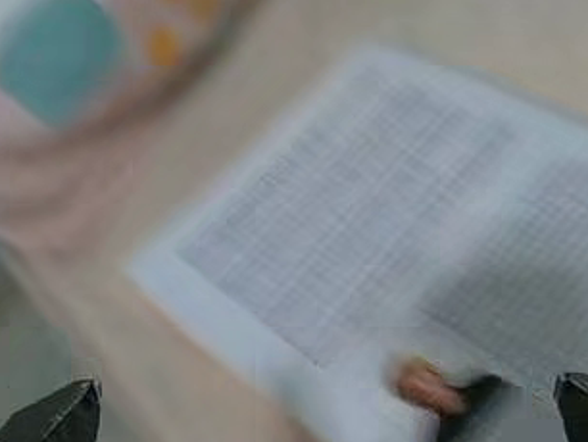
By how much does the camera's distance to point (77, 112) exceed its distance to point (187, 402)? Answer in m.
0.049 m

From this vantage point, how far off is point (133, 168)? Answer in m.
0.337 m

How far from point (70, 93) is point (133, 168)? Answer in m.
0.048 m

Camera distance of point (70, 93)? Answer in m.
0.301 m

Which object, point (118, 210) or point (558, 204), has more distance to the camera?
point (118, 210)

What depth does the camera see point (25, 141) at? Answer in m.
0.303 m

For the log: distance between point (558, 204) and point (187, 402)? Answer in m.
0.134 m

